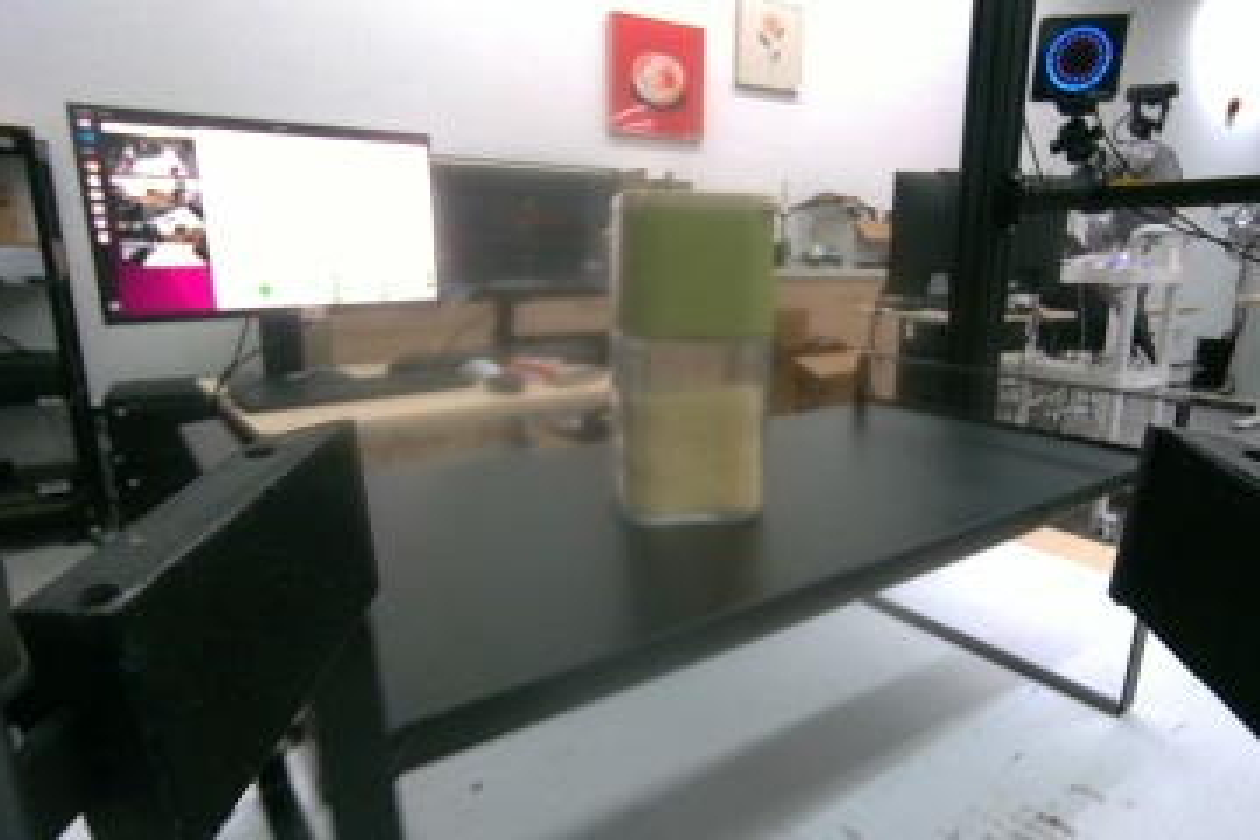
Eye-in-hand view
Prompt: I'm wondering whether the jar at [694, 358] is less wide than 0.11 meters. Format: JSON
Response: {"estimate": true}

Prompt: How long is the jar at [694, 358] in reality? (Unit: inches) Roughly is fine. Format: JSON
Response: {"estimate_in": 5}

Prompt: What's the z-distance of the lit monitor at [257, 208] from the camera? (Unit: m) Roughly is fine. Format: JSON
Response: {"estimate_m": 1.41}

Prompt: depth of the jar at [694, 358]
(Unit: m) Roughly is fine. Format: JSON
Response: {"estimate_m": 0.28}

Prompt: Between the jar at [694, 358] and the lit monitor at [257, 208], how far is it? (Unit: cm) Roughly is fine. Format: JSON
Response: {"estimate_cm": 142}

